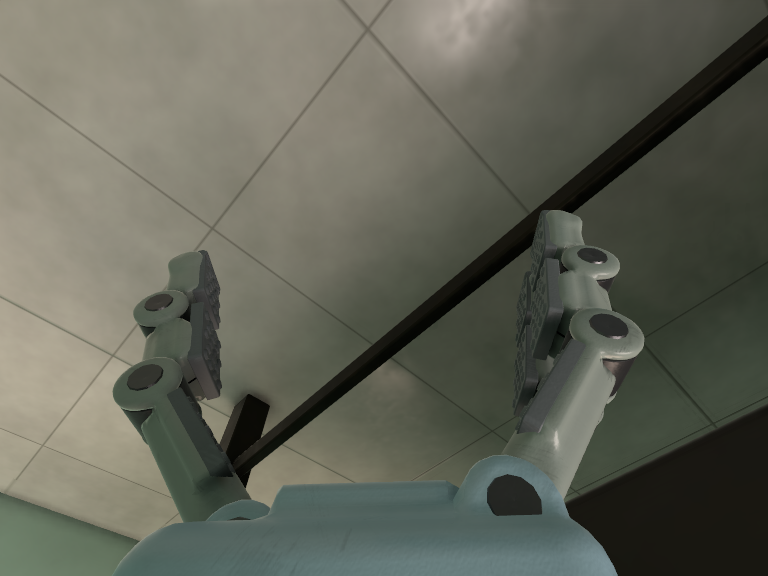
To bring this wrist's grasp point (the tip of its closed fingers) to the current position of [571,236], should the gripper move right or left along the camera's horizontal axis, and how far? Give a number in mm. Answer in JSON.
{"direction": "right", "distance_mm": 63}

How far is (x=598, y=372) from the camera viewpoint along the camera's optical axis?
7.9 centimetres

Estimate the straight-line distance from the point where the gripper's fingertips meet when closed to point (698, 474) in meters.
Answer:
0.162

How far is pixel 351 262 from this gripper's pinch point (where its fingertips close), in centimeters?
65.4

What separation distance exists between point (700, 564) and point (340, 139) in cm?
67.0

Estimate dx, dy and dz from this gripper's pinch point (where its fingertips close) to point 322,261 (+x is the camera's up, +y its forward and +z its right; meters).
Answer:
(0.047, 0.647, -0.124)

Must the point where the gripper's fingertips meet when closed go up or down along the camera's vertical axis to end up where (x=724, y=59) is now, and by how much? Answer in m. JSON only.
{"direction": "up", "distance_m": 0.259}

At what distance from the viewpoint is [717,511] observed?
0.147 metres

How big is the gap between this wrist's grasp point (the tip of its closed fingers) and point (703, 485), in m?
0.162

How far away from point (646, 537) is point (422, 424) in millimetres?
947

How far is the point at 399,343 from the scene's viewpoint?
2.061ft

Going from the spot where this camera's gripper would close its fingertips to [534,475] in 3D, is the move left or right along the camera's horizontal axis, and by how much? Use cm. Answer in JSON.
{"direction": "right", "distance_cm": 2.8}

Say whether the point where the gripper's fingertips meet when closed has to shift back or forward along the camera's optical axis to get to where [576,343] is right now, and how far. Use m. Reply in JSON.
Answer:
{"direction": "back", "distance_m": 0.064}

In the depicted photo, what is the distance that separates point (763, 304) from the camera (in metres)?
0.877

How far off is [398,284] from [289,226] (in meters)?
0.257

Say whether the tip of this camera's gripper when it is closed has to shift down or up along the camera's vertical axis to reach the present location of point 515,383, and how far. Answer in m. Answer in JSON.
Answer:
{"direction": "down", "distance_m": 0.039}

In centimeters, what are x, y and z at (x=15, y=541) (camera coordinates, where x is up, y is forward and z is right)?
(-76.0, 113.8, -110.5)

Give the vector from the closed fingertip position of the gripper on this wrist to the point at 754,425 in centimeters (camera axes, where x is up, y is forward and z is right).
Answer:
(-6.4, 0.9, 15.6)

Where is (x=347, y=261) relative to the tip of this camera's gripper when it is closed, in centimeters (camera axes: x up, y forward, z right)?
(4.7, 64.8, -7.1)

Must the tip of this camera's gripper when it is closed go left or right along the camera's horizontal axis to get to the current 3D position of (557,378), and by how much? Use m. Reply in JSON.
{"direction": "right", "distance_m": 0.039}
